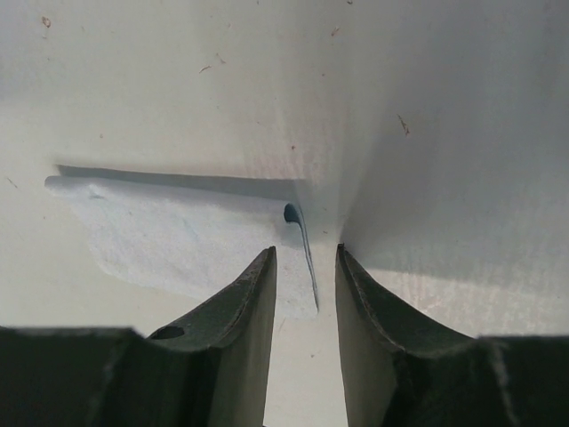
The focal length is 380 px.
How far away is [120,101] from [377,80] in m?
0.106

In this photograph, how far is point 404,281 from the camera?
0.143 m

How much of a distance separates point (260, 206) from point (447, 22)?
92mm

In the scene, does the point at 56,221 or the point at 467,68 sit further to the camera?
the point at 56,221

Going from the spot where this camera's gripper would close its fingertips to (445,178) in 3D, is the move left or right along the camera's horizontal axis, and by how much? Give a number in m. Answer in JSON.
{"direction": "right", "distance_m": 0.042}

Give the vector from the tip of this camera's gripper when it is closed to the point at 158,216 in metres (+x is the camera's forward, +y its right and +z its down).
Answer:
(0.038, -0.068, -0.015)

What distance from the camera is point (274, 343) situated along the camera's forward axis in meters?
0.203

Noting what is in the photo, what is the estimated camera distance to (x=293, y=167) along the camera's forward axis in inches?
5.46

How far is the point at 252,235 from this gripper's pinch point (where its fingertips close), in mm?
28

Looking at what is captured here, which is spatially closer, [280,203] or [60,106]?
[280,203]

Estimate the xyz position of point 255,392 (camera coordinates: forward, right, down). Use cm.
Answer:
(9.1, -0.7, 4.3)

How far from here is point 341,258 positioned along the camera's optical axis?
13.1cm

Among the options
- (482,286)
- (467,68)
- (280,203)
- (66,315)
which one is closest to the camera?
(467,68)

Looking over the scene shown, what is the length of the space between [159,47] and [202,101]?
0.076 ft

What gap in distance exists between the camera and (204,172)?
6.29 inches

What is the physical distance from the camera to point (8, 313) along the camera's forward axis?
35.7 cm

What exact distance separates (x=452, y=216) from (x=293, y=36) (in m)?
0.075

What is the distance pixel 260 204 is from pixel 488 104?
8.9cm

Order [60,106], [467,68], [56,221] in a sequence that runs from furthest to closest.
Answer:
[56,221] → [60,106] → [467,68]

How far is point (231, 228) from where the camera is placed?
0.555ft

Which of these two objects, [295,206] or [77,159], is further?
[77,159]

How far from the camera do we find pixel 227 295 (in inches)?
3.88

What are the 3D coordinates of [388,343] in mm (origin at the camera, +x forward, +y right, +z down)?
(63, 17, 22)

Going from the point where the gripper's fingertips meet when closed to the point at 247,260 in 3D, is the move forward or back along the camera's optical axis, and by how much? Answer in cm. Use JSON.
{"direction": "forward", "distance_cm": 2.6}

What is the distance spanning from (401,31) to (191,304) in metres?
0.175

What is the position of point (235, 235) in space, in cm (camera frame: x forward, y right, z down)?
(17.0, -2.1, 1.0)

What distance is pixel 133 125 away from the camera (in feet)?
0.537
